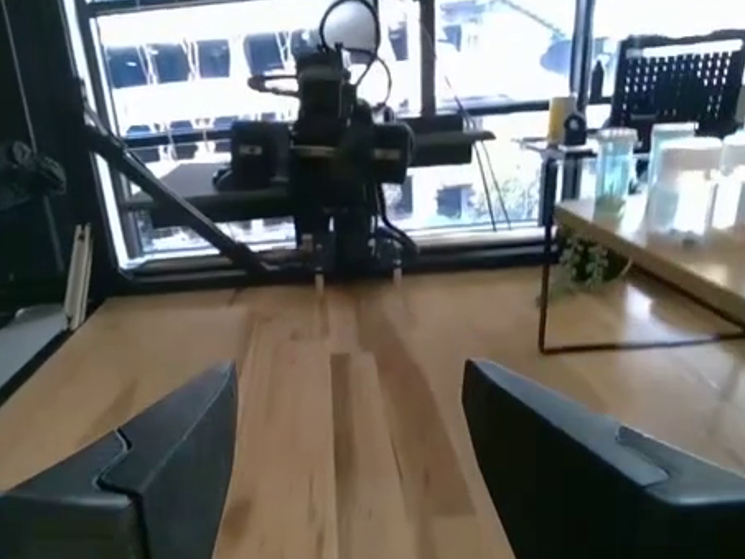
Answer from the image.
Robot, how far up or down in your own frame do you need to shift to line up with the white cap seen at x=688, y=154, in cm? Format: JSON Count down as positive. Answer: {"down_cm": -2.2}
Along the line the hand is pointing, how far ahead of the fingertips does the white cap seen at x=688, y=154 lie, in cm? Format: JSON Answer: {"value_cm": 21.9}
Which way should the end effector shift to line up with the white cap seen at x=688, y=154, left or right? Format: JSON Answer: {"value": "right"}
